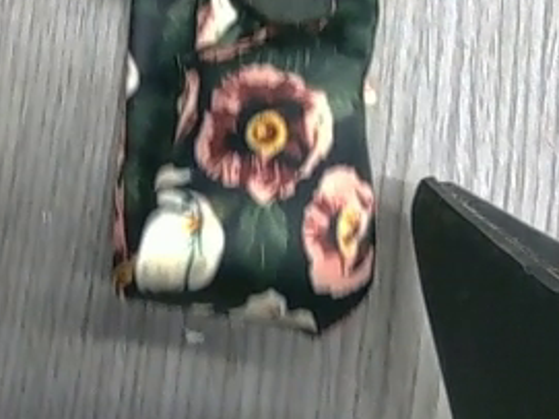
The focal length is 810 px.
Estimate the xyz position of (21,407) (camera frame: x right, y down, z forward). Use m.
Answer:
(-0.048, 0.037, 0.153)

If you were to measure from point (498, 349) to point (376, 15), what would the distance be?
0.066 metres

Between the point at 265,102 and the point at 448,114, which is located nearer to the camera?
the point at 265,102

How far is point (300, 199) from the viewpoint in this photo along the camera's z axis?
0.132 metres

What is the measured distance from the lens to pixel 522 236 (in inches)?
4.58

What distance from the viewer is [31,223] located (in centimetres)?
15.3

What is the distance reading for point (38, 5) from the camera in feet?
0.499

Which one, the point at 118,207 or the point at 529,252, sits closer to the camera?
the point at 529,252

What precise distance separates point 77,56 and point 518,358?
96 mm

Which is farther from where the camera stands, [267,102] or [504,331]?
[267,102]

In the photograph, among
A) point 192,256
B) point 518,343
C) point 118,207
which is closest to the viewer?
point 518,343

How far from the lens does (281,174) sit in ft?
0.436

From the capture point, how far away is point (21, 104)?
0.152 m

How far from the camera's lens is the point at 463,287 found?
0.423 ft

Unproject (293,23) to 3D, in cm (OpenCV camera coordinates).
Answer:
(0.3, -3.3, 14.3)

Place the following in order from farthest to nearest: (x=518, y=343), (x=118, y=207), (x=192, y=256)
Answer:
(x=118, y=207) > (x=192, y=256) > (x=518, y=343)

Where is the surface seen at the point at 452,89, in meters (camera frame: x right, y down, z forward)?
(0.035, -0.024, 0.166)

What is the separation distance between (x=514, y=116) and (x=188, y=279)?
0.079 m

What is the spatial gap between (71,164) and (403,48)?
0.230 ft

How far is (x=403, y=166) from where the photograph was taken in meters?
0.164

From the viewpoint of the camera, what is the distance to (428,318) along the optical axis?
166 millimetres

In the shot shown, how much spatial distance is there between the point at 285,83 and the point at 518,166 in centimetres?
5.8

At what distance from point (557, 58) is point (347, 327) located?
7.0cm
